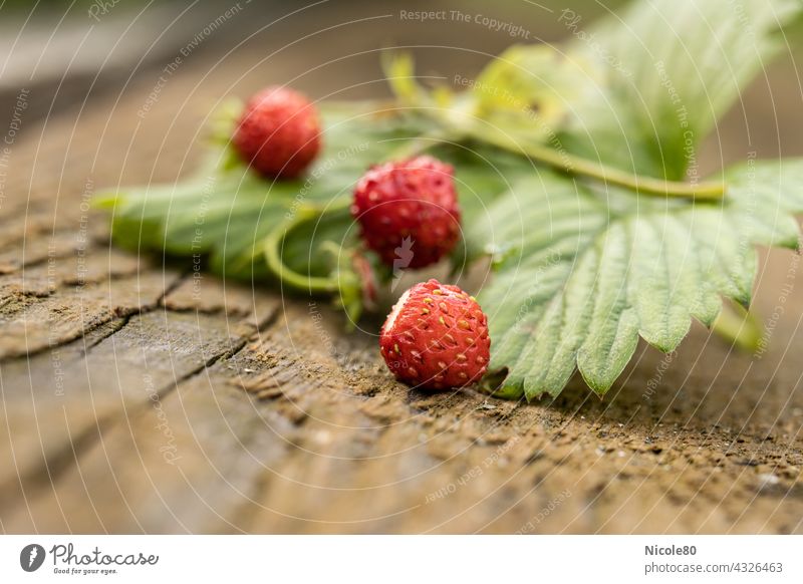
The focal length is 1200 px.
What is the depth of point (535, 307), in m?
0.125
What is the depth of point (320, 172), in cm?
15.2
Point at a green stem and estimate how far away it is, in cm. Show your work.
Position in the image: (607, 173)
Edge pixels: (475, 136), (722, 197)
Apparent size = √((722 − 475)² + (197 − 136)²) = 254 px
Physical size ≈ 3.0 cm
Distance = focal length × physical size / apparent size = 1200 × 3.0 / 254 = 14.2 cm
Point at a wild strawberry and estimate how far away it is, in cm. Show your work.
Position in the image: (409, 211)
Edge pixels: (397, 162), (421, 267)
Apparent size = √((421 − 397)² + (267 − 162)²) = 108 px
Physical size ≈ 1.2 cm
Distance = focal length × physical size / apparent size = 1200 × 1.2 / 108 = 13.3 cm
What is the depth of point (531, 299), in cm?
12.5
